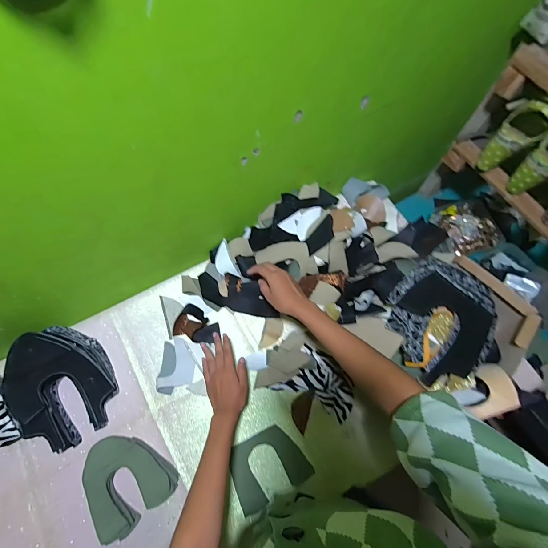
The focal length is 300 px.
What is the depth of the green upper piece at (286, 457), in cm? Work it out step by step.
Opposite edges: (239, 504), (307, 459)
Real size ≈ 16.7 cm
Size in the image = sqrt((307 - 239)^2 + (504 - 459)^2) = 82 px
Distance from the camera = focal length * real size / size in the image = 300 * 16.7 / 82 = 61.1 cm
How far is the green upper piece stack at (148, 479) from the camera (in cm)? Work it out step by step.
Opposite edges: (97, 537), (174, 466)
Real size ≈ 20.7 cm
Size in the image = sqrt((174 - 97)^2 + (537 - 466)^2) = 105 px
Distance from the camera = focal length * real size / size in the image = 300 * 20.7 / 105 = 59.1 cm
